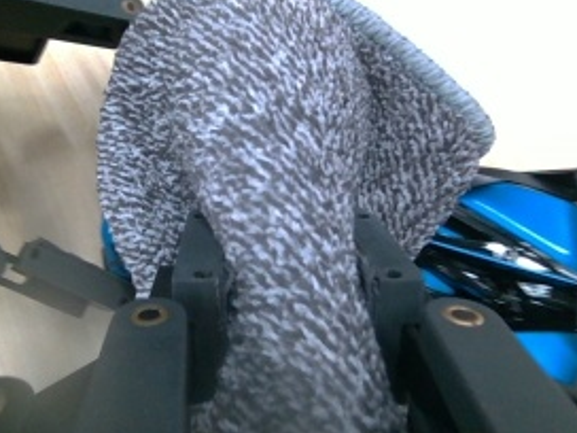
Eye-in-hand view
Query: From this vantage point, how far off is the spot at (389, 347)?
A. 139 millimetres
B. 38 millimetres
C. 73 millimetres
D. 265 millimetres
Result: C. 73 millimetres
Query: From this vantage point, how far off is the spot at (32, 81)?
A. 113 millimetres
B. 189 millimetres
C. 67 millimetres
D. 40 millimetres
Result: B. 189 millimetres
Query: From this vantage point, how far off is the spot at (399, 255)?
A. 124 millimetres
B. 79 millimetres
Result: B. 79 millimetres
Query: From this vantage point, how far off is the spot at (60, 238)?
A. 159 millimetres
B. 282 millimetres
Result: A. 159 millimetres
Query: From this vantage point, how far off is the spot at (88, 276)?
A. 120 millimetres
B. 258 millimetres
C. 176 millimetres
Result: A. 120 millimetres
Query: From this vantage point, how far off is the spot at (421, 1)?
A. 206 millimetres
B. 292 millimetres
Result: A. 206 millimetres
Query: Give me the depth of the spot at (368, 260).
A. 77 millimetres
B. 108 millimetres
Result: A. 77 millimetres
